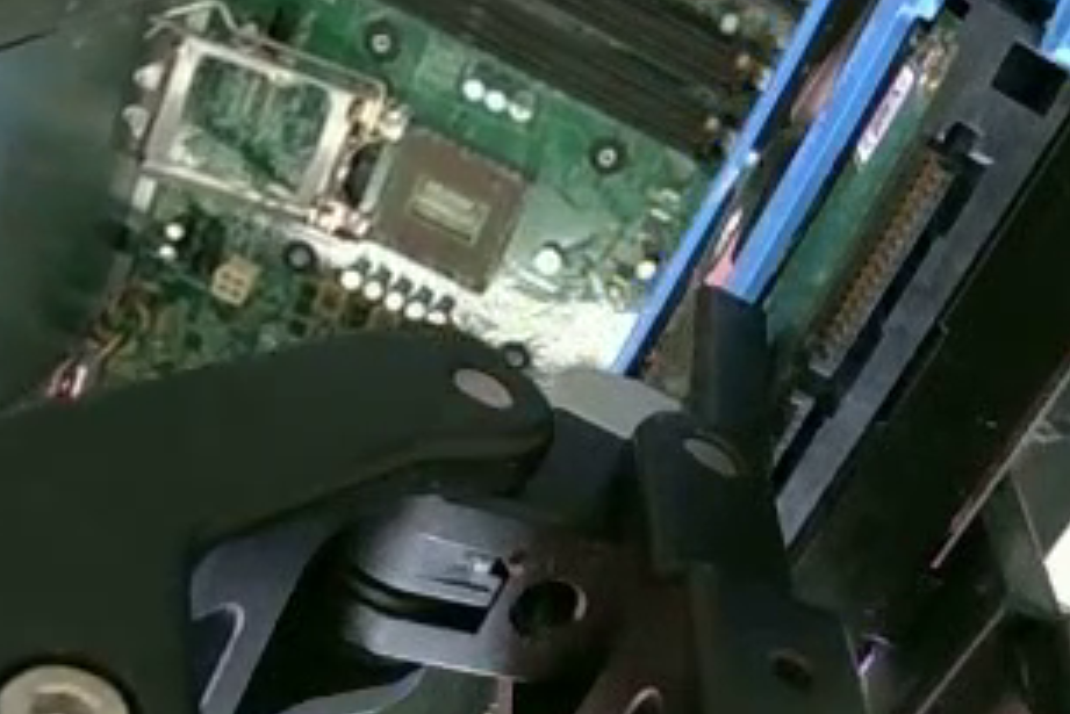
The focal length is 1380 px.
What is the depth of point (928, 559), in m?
0.133
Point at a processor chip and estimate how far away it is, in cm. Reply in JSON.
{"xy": [447, 207], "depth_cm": 43.5}
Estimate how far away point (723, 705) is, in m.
0.084
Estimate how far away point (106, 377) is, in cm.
46.8
